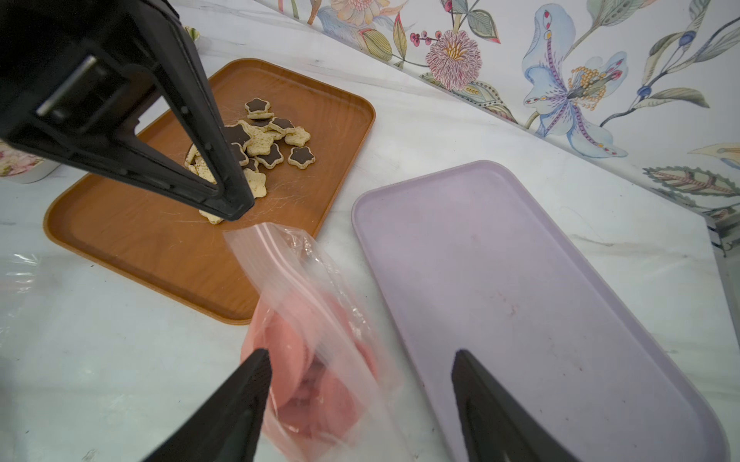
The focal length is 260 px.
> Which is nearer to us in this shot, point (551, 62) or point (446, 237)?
point (446, 237)
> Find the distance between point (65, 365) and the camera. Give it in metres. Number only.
0.181
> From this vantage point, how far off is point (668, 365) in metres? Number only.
0.235
